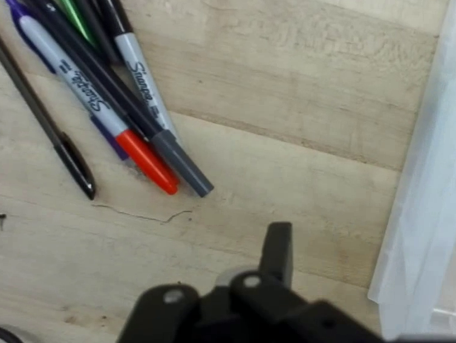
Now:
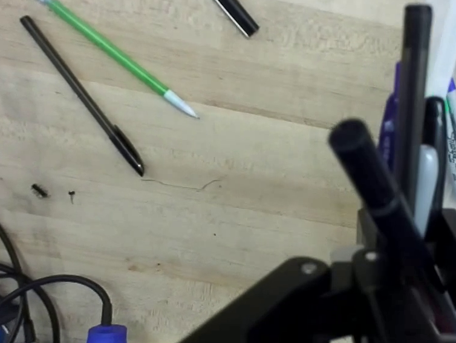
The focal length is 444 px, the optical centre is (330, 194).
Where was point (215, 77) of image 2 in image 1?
[194, 79]
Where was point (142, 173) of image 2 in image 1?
[92, 195]
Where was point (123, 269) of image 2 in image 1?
[58, 320]
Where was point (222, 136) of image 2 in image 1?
[197, 154]
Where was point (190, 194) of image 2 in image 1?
[150, 228]
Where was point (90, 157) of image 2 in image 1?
[29, 172]
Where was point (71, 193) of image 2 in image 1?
[0, 217]
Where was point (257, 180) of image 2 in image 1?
[238, 214]
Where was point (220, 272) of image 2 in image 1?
hidden
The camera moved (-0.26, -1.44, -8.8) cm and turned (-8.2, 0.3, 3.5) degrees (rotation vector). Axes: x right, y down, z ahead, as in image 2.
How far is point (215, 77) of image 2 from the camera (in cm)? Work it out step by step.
Same point in image 1: (194, 79)
Lens distortion: small
With the camera's turn undone = (194, 79) rotated by (8.2, -0.3, -3.5) degrees = (176, 17)
Shift in y = 17 - 77 = -60 px
Pixels from centre = 17 - 194 = -177 px
Depth = (focal length * move down - pixels from centre * move ahead) / shift = (444 * (-1.44) - (-177) * (-8.8)) / (-60) = (-639.36 - 1557.6) / (-60) = -2196.96 / (-60) = 36.6 cm
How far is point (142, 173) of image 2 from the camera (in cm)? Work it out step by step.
Same point in image 1: (92, 195)
Lens distortion: small
With the camera's turn undone = (92, 195) rotated by (8.2, -0.3, -3.5) degrees = (86, 146)
Shift in x = 86 - 142 = -56 px
Pixels from centre = 86 - 330 = -244 px
Depth = (focal length * move right - pixels from centre * move ahead) / shift = (444 * (-0.26) - (-244) * (-8.8)) / (-56) = (-115.44 - 2147.2) / (-56) = -2262.64 / (-56) = 40.4 cm
